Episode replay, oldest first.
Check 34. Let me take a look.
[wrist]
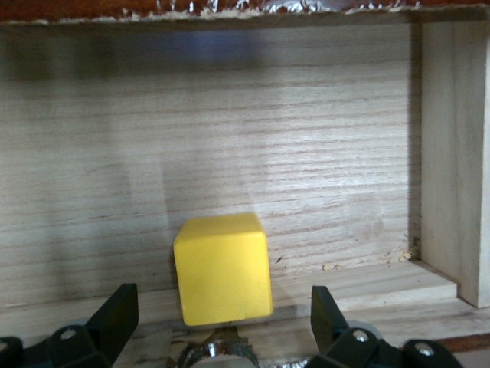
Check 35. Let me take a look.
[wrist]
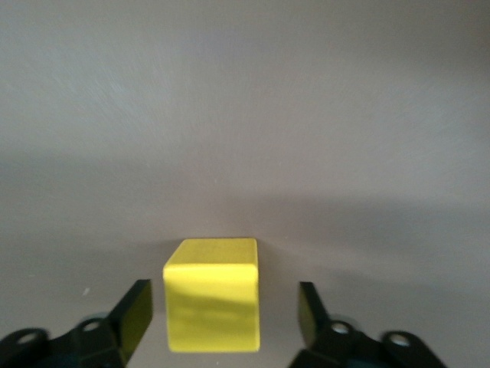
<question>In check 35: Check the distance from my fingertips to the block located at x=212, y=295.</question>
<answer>11 mm</answer>
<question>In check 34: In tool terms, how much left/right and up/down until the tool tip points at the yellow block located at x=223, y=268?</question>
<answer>Left: 1 mm and up: 18 mm</answer>
